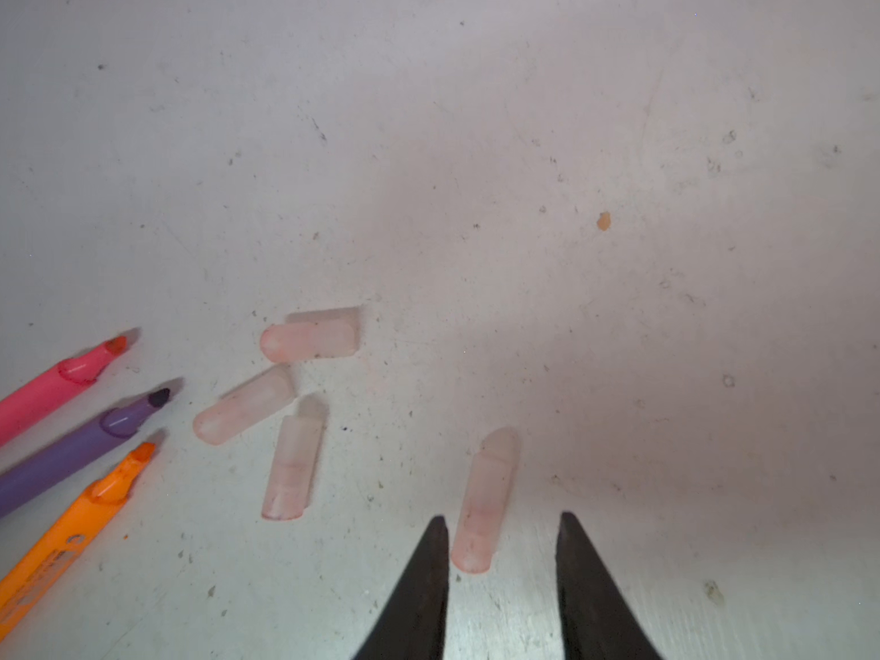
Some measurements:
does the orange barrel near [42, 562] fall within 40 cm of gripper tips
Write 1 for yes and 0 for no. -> 1
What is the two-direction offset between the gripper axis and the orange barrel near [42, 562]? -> left 18.2 cm, down 6.5 cm
